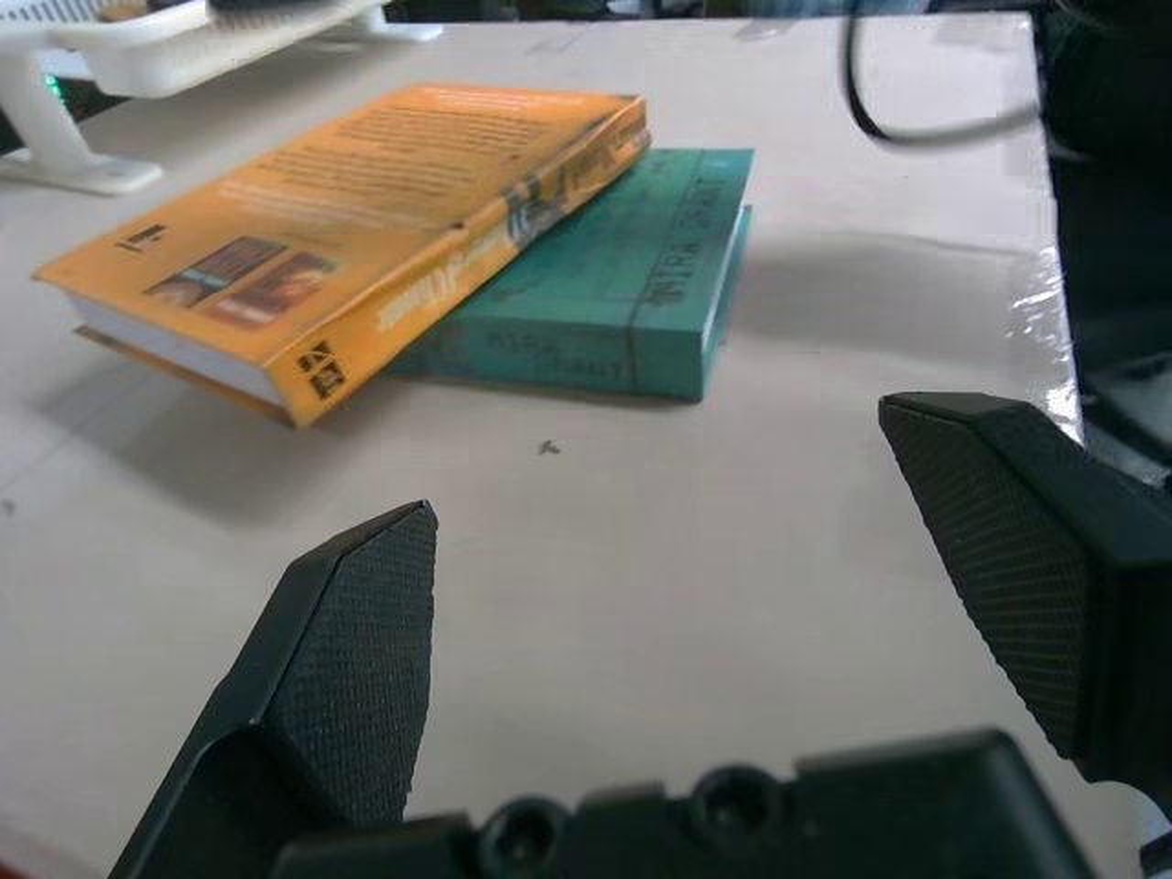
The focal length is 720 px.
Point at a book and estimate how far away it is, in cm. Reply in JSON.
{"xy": [282, 279], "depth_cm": 25.3}
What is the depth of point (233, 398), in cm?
24.1
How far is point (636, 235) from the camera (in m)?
0.303
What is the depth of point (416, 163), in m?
0.319
